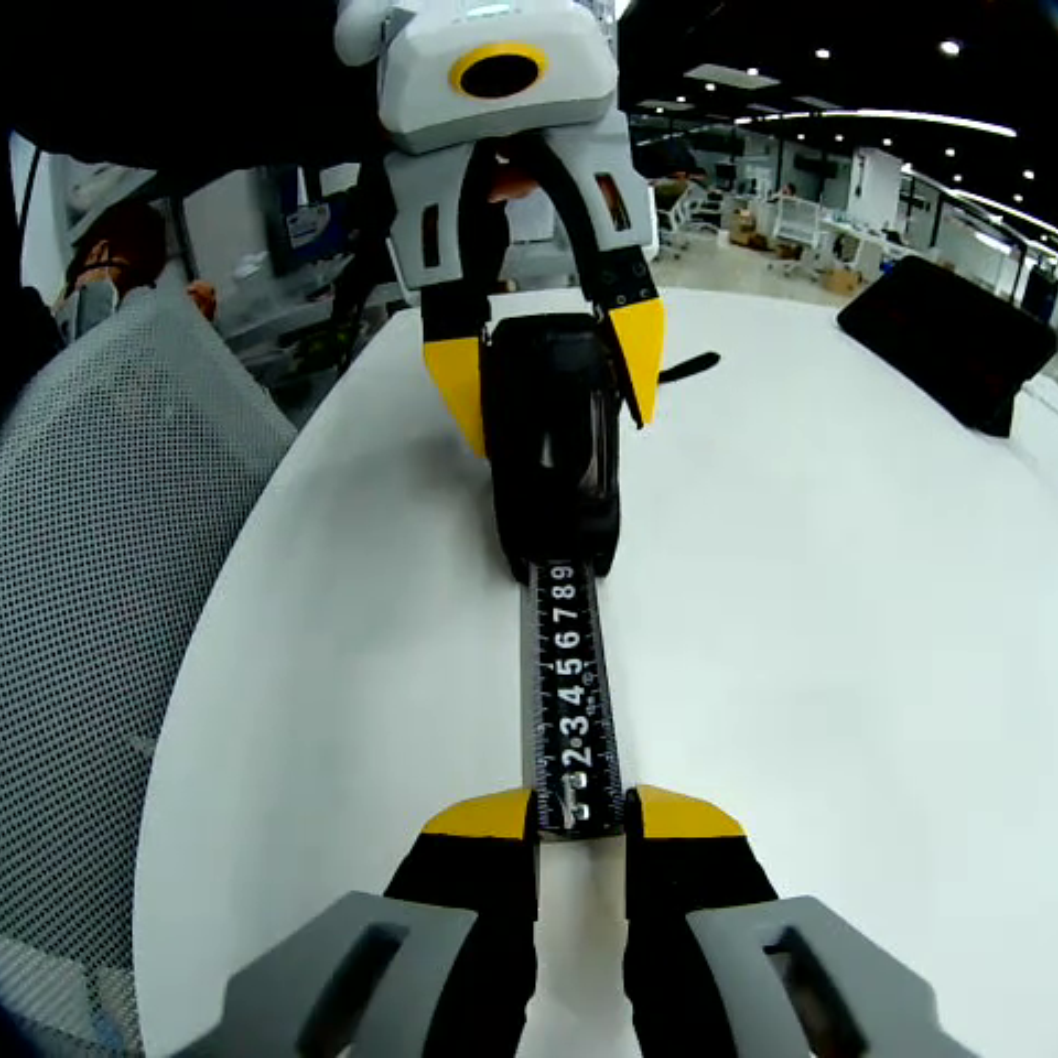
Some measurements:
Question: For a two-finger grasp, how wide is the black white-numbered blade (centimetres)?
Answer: 2.2

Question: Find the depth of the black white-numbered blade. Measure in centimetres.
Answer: 13.0

